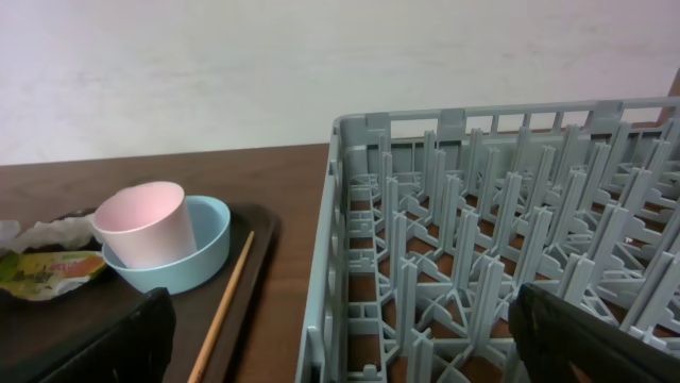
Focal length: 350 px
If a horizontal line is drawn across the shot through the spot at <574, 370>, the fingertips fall above it.
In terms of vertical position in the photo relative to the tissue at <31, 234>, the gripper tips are further down.
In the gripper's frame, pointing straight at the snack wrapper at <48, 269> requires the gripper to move down.
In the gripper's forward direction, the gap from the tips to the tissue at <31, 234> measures 25cm.
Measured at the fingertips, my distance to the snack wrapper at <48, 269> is 38cm.
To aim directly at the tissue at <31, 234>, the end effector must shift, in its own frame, down.
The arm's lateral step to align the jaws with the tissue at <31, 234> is 34cm to the left.
